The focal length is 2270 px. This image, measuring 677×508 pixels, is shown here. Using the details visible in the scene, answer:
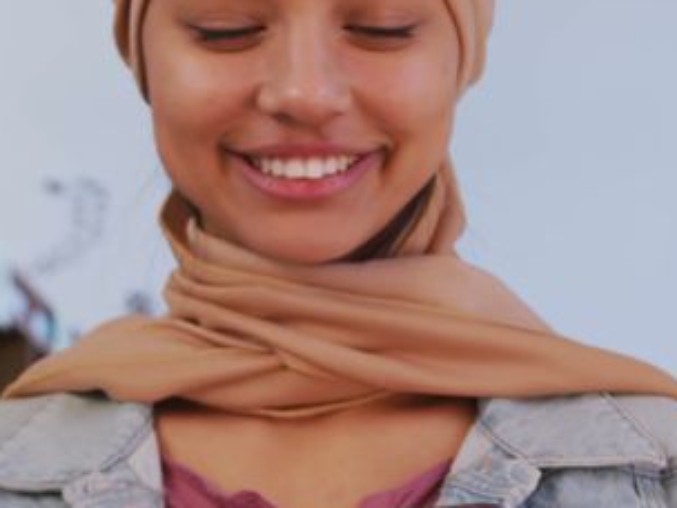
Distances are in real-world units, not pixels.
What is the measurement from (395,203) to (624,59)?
7722 millimetres

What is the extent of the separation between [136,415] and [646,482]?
295mm

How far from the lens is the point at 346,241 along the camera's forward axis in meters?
1.31

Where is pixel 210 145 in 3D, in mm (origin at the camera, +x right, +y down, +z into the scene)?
(-73, -62, 1302)

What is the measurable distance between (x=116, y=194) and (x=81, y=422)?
7456mm

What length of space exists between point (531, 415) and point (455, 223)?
0.16 m

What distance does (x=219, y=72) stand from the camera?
50.4 inches

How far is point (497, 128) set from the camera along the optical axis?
8.86 m

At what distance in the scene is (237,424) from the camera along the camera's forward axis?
1.33 meters

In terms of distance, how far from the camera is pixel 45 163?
349 inches

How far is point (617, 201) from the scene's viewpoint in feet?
28.9

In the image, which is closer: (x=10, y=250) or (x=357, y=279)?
(x=357, y=279)

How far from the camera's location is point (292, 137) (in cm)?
128

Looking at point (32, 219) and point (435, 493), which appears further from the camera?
point (32, 219)

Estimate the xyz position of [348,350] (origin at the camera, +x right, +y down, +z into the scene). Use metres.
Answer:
(0.01, 0.05, 1.28)

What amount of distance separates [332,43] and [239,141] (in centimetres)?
8

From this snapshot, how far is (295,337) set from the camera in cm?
128

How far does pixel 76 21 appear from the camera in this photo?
356 inches

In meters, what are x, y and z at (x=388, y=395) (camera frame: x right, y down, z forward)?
(0.03, 0.08, 1.32)

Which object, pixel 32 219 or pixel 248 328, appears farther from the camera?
pixel 32 219

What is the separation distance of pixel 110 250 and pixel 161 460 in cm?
744
